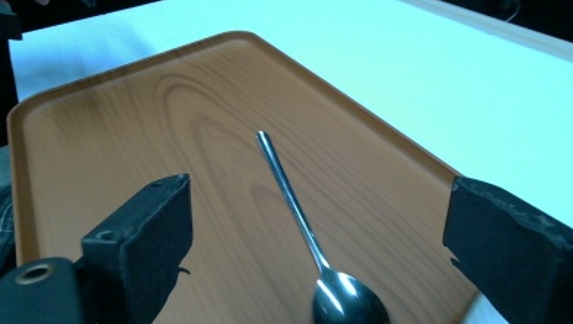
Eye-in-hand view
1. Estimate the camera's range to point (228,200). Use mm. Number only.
229
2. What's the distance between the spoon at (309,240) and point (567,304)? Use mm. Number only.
146
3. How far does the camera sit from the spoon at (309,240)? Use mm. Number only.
202
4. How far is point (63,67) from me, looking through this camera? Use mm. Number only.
388
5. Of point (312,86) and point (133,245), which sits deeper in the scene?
point (312,86)
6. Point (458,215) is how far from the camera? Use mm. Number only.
91
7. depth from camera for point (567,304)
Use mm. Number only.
64
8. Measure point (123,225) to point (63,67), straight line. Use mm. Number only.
421
